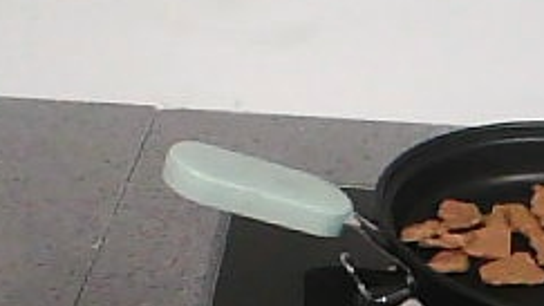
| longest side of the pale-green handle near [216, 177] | 63 millimetres. |
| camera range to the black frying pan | 473 millimetres. |
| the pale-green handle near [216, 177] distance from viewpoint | 352 millimetres. |
